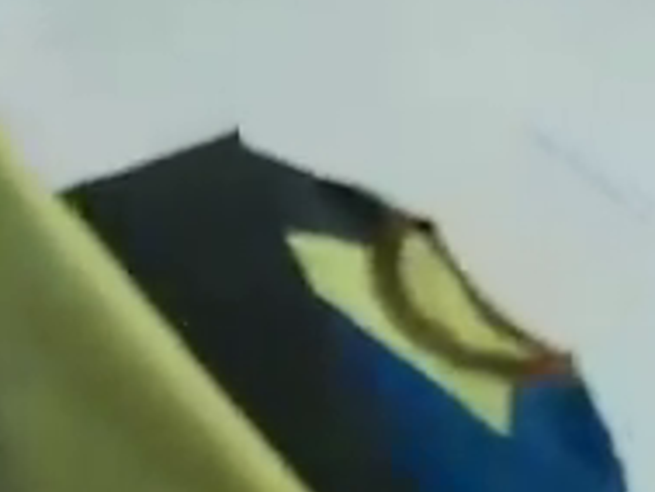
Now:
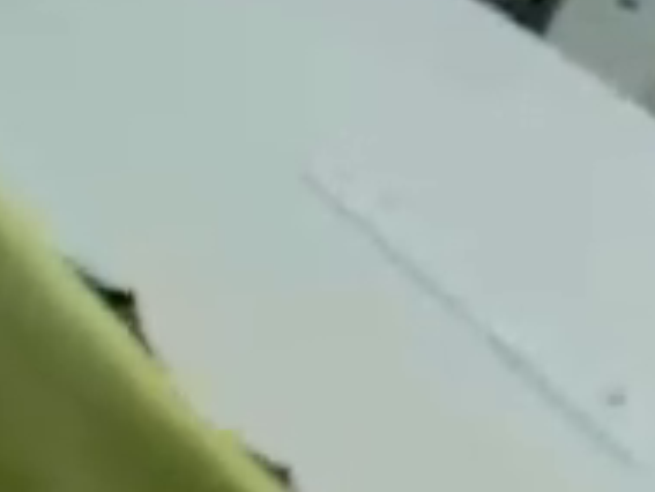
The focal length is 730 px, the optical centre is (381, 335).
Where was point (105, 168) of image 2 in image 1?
[383, 123]
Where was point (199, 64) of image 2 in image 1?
[435, 38]
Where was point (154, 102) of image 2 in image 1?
[407, 70]
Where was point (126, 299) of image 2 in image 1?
[429, 224]
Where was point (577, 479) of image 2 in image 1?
out of view
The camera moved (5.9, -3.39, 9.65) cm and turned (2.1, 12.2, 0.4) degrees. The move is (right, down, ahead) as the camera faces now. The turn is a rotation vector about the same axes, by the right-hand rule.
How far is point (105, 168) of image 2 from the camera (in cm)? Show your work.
In image 1: (383, 123)
Lens distortion: too large to triangulate
Estimated depth ~ 41.6 cm
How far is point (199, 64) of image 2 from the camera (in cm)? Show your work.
In image 1: (435, 38)
Lens distortion: too large to triangulate
Estimated depth ~ 55.6 cm
